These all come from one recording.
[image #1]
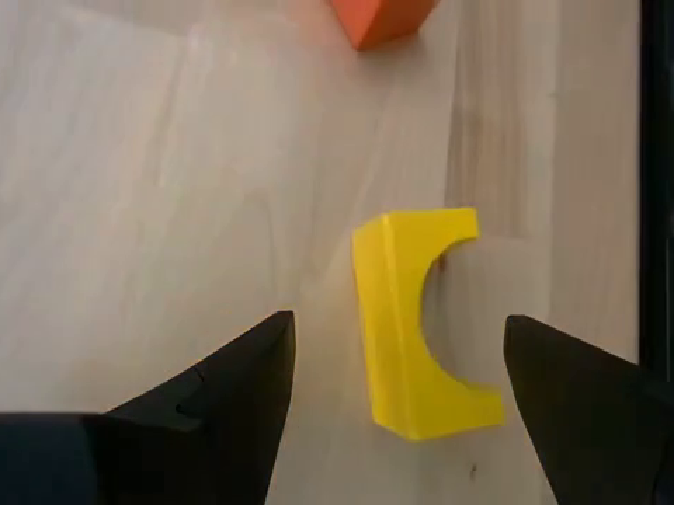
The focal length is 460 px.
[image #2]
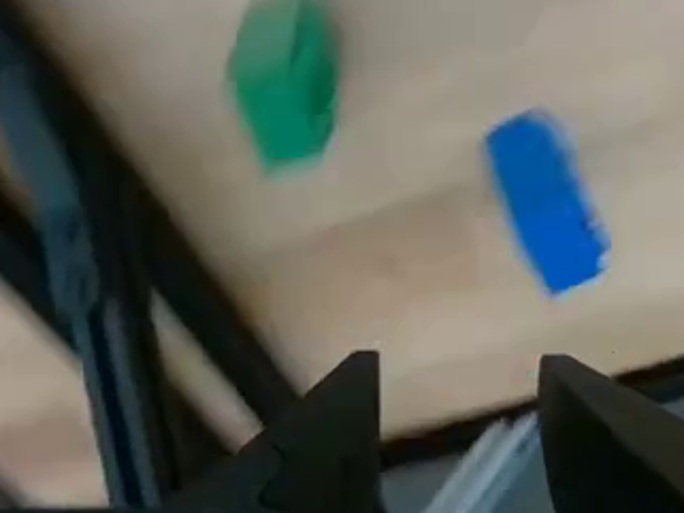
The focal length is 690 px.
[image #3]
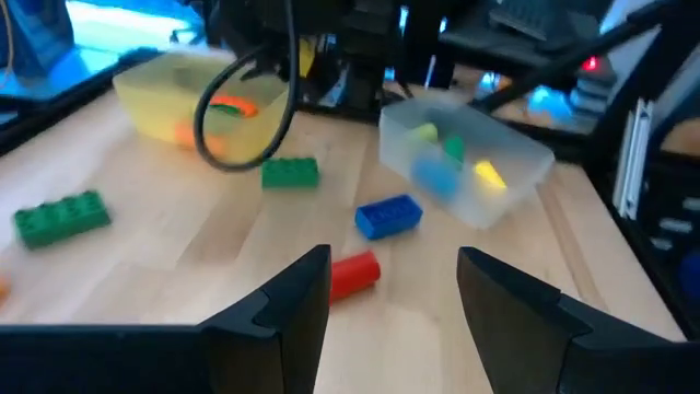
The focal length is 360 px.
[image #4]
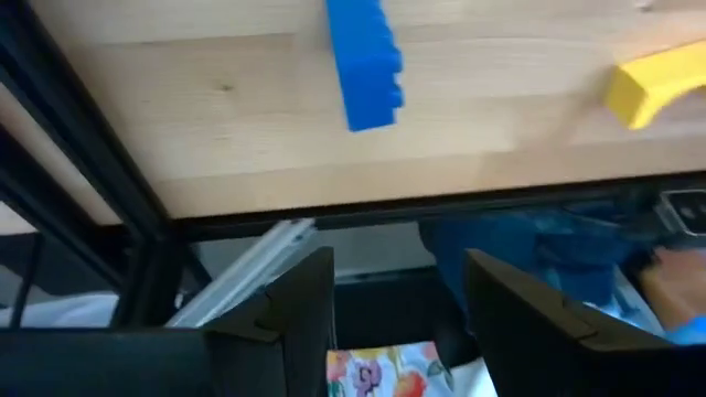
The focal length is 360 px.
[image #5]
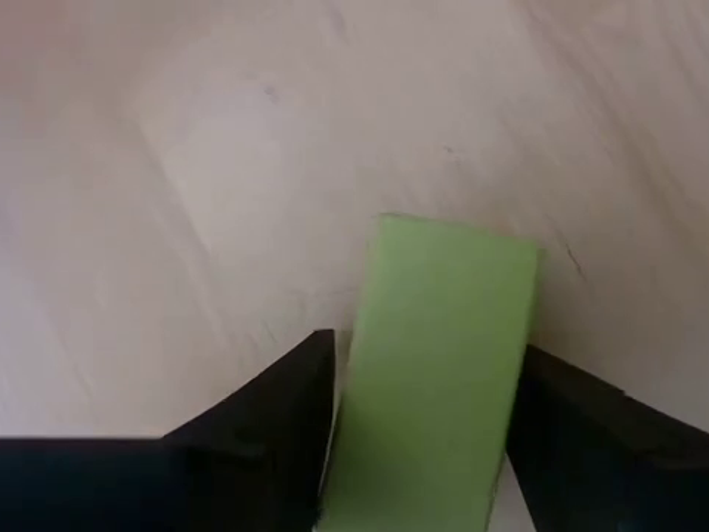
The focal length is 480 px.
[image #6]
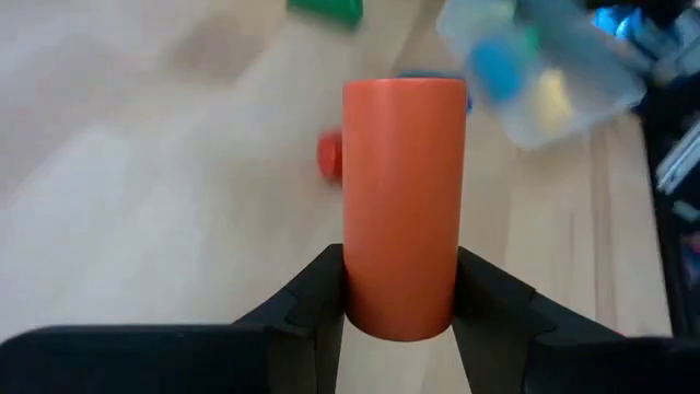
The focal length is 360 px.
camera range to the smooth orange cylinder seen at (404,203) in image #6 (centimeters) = 7.6
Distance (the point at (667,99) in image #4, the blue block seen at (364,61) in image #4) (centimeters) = 19.6
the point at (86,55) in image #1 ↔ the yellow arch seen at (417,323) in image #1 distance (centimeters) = 12.6
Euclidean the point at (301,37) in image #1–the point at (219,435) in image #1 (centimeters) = 14.0
